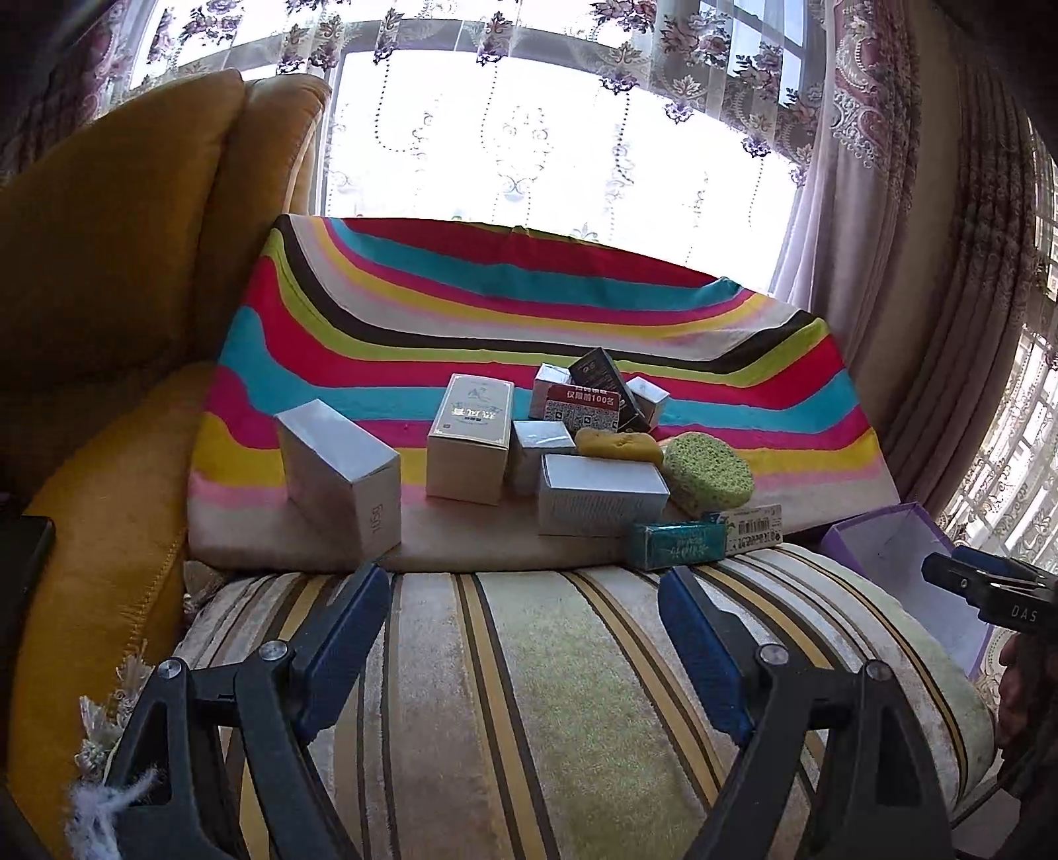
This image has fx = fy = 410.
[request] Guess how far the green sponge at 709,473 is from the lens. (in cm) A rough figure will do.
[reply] Maybe 28 centimetres.
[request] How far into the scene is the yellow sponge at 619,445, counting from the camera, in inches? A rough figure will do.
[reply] Roughly 11 inches from the viewpoint.
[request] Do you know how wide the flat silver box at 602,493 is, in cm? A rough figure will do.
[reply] About 5 centimetres.
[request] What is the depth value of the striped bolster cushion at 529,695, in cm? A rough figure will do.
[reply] 13 centimetres from the camera.
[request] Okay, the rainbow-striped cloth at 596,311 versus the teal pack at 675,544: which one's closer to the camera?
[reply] The teal pack is in front.
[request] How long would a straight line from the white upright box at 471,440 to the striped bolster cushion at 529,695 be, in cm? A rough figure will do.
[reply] Estimated: 15 centimetres.
